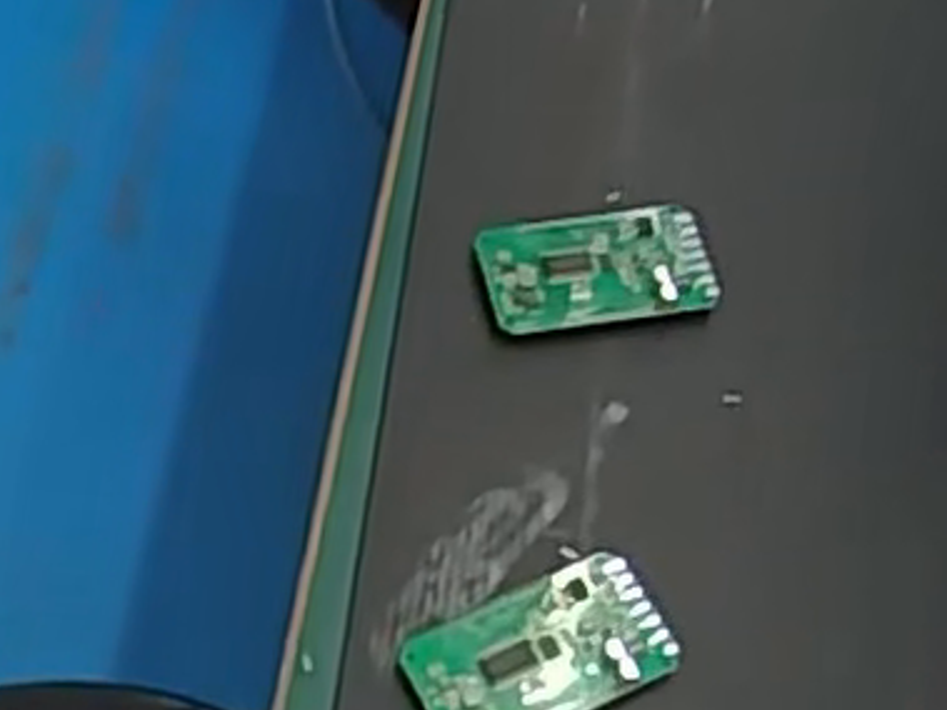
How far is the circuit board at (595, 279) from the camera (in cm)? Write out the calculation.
Edge pixels: (480, 285), (709, 255)
Physical size ≈ 7.4 cm
Size in the image = √((709 − 480)² + (285 − 255)²) = 231 px
Focal length ≈ 1720 px
Depth = focal length × physical size ÷ size in the image = 1720 × 7.4 ÷ 231 = 55.1 cm
